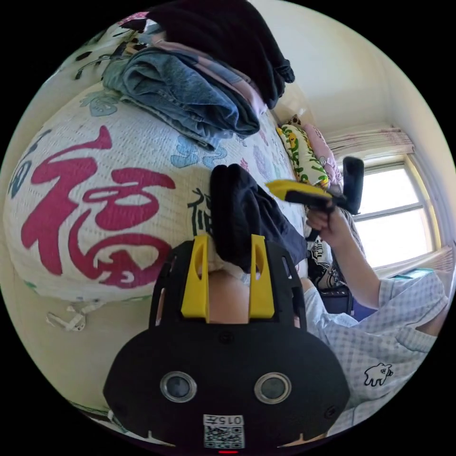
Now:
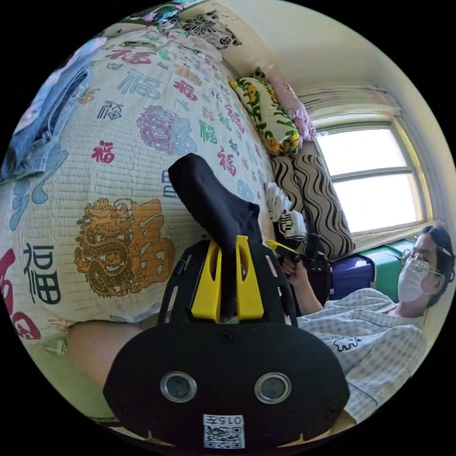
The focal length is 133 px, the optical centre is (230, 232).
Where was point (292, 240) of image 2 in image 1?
[321, 266]
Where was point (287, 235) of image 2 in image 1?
[318, 261]
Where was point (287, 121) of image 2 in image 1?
[320, 167]
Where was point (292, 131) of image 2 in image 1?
[323, 176]
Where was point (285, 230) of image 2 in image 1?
[317, 257]
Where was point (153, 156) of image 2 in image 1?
[261, 180]
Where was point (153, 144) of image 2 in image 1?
[260, 173]
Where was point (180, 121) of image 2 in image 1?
[266, 161]
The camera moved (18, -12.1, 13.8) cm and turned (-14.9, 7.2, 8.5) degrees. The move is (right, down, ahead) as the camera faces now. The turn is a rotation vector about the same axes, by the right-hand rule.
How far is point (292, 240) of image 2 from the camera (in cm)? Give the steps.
Match in image 1: (321, 266)
Lens distortion: too large to triangulate
Depth ~ 82.5 cm
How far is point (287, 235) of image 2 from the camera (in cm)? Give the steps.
Match in image 1: (318, 261)
Lens distortion: too large to triangulate
Depth ~ 74.7 cm
